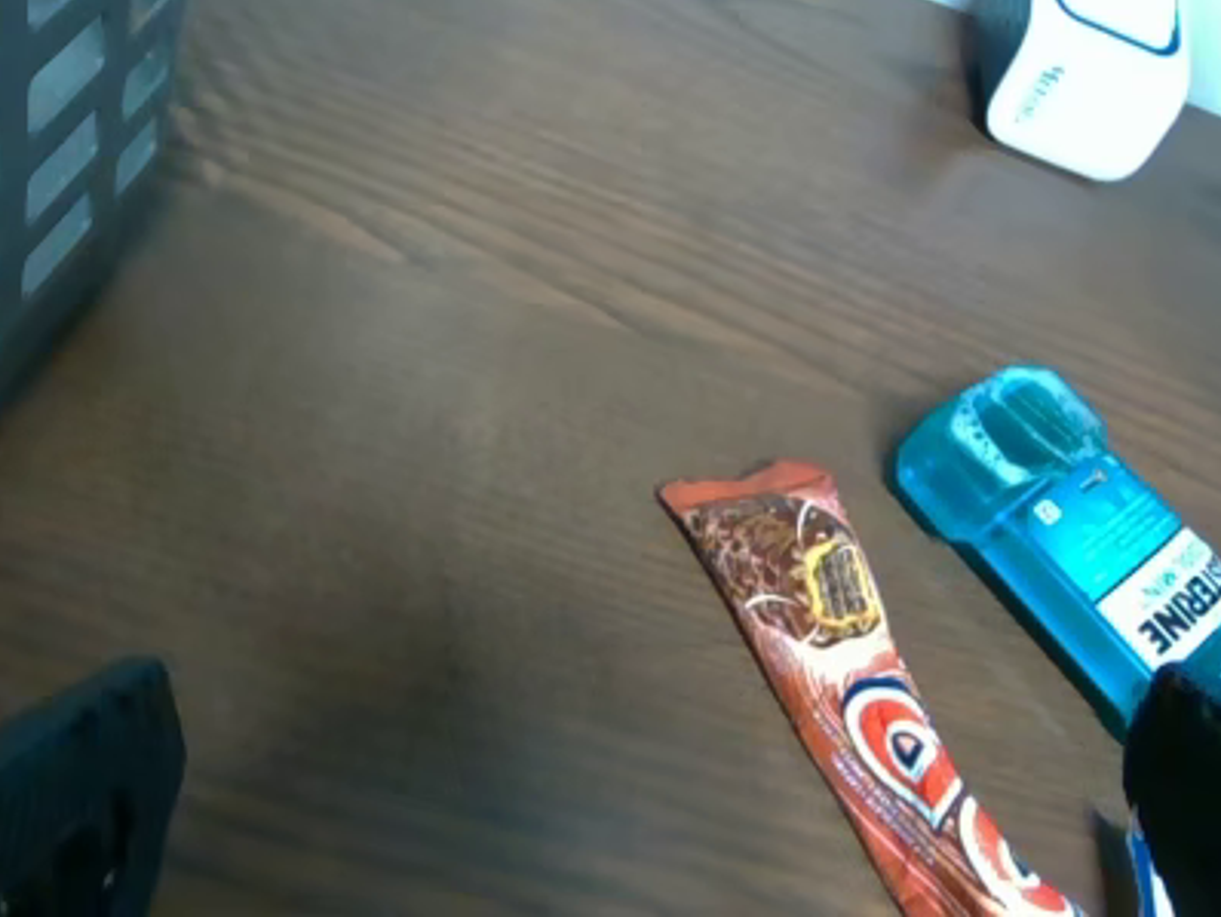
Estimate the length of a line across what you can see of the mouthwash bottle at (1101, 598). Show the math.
Real size ≈ 5.6 cm
Edge pixels: (1050, 649), (1182, 521)
Size in the image = √((1182 - 1050)² + (649 - 521)²) = 184 px
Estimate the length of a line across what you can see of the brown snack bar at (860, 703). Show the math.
Real size ≈ 3.2 cm
Edge pixels: (803, 737), (909, 676)
Size in the image = √((909 - 803)² + (737 - 676)²) = 122 px
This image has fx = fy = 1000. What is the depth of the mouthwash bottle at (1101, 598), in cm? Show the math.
Depth = focal length × real size / size in the image = 1000 × 5.6 / 184 = 30.4 cm
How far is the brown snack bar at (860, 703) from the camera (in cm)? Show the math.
Depth = focal length × real size / size in the image = 1000 × 3.2 / 122 = 26.2 cm
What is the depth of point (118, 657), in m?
0.209
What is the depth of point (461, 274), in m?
0.313
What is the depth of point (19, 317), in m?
0.205
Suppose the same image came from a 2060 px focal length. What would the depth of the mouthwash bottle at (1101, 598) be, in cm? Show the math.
Depth = focal length × real size / size in the image = 2060 × 5.6 / 184 = 62.7 cm
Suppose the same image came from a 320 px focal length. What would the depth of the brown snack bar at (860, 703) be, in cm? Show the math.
Depth = focal length × real size / size in the image = 320 × 3.2 / 122 = 8.4 cm
